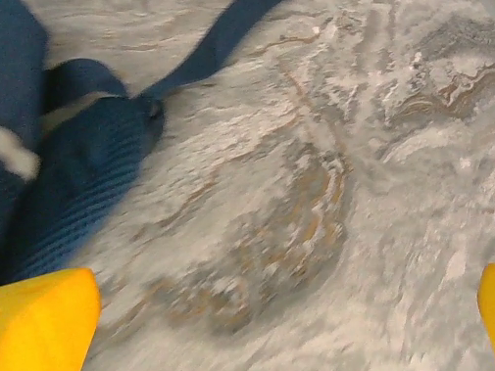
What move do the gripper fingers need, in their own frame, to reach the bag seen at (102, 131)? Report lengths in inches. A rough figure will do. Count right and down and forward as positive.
[-3, 0, 4]
